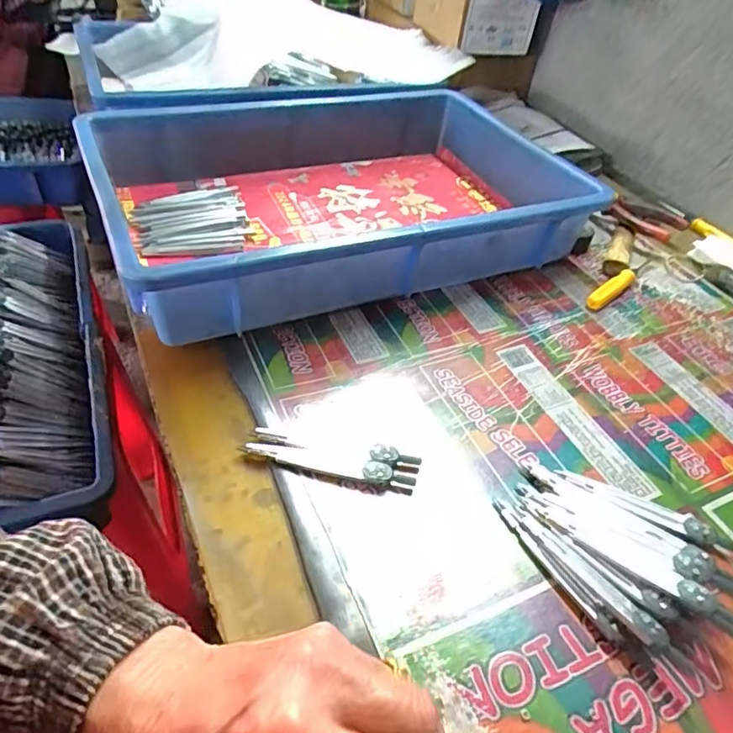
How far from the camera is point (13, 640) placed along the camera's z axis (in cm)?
20.5

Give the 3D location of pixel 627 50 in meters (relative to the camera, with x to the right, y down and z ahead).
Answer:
(0.313, -0.380, 0.644)

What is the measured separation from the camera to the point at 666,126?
25.06 inches

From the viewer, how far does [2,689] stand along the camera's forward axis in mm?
201

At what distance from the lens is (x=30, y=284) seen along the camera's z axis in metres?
0.60

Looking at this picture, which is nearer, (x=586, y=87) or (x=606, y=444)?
(x=606, y=444)

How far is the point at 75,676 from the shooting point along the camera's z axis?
0.664 feet

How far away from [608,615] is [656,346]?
265 millimetres

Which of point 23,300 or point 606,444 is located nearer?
point 606,444

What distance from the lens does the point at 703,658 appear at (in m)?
0.28

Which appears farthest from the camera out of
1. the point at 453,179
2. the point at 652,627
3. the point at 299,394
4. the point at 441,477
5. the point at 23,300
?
the point at 453,179

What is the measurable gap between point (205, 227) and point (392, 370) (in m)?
0.23

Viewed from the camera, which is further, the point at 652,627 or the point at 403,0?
the point at 403,0

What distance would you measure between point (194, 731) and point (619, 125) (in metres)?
0.76

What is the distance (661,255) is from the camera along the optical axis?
1.878 feet

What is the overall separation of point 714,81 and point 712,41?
0.127 feet

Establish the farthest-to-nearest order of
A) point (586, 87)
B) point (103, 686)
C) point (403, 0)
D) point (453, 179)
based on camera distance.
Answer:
point (403, 0)
point (586, 87)
point (453, 179)
point (103, 686)

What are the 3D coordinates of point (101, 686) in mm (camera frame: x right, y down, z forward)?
(-100, 121, 202)

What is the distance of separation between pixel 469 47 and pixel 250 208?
15.28 inches

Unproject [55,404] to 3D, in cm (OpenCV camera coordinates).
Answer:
(-29.0, 3.6, 50.2)

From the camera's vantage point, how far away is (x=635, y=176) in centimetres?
68.4

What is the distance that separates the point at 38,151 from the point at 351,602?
0.89 meters

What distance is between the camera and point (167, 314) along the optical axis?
401 mm
